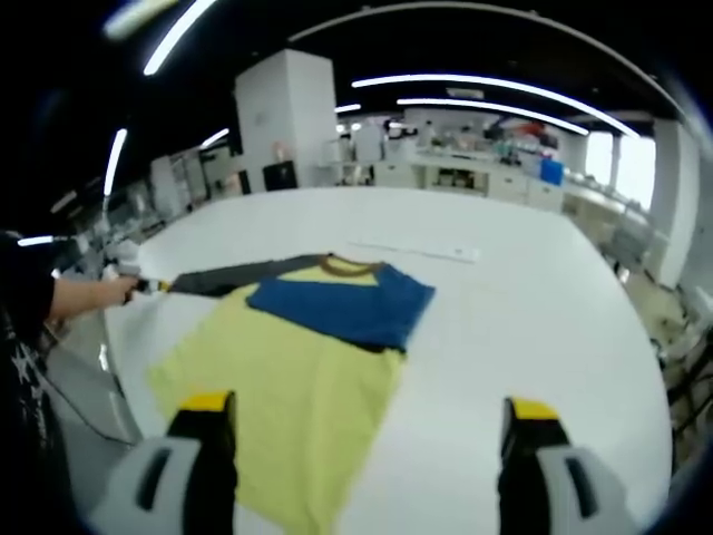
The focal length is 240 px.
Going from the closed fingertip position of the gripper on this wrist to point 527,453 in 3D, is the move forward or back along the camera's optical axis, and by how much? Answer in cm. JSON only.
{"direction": "back", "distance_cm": 7.7}

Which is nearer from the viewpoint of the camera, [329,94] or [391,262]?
[391,262]

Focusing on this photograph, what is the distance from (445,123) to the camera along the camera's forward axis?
502.4 centimetres

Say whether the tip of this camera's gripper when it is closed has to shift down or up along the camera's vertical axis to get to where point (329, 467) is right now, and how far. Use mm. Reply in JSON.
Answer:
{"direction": "down", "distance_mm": 113}

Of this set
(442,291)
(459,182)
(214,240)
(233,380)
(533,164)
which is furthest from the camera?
(459,182)

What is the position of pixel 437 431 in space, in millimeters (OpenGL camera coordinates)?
(73, -143, -196)

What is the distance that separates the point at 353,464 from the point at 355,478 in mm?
16

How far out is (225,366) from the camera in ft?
0.915

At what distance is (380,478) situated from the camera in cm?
16.3

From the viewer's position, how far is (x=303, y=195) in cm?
111.0

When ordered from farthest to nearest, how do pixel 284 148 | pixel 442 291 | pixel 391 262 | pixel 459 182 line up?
pixel 459 182
pixel 284 148
pixel 391 262
pixel 442 291

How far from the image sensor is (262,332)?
0.332 meters

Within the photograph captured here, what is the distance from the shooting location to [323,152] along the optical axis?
2431 mm

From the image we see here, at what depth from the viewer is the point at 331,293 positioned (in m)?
0.393

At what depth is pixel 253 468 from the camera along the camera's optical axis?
166 millimetres

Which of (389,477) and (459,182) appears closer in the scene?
(389,477)

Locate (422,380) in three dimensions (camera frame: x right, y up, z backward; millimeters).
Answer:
(67, -105, -250)

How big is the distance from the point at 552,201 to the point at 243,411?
262.3cm

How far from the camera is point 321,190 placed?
118.4 cm

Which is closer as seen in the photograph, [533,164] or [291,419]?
[291,419]

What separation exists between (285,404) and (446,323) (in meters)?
0.239

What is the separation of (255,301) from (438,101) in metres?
6.993

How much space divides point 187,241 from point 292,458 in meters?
1.025

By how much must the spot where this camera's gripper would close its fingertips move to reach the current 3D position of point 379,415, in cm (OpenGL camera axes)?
(0.4, -7.6, -9.1)

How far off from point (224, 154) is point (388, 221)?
623.0cm

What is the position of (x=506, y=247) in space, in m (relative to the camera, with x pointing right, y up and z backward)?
(0.350, 0.103, -0.496)

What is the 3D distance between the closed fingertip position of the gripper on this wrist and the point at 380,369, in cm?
14.3
